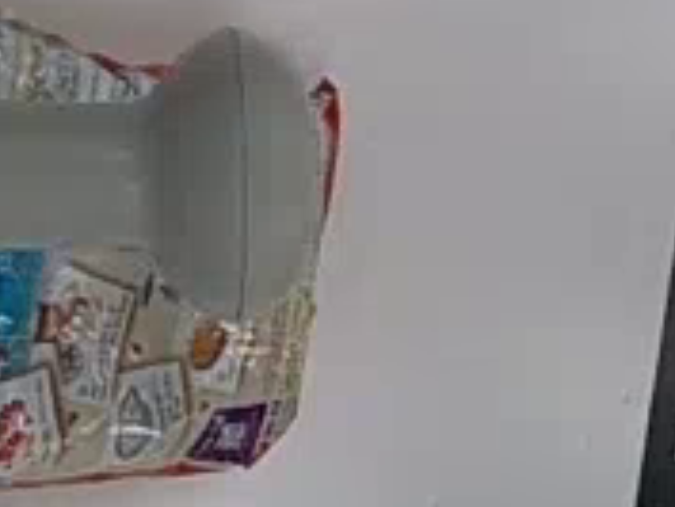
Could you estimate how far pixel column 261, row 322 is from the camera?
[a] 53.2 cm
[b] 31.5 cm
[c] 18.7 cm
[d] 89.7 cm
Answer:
b
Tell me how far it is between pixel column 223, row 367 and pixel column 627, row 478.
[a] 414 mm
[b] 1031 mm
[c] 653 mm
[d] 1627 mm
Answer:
a
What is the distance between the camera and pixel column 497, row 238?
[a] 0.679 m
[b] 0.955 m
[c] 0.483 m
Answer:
c
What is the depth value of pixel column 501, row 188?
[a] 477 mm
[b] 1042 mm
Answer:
a
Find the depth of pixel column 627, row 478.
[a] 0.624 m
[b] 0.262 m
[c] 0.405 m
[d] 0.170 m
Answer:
a
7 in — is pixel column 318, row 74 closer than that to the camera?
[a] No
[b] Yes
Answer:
a
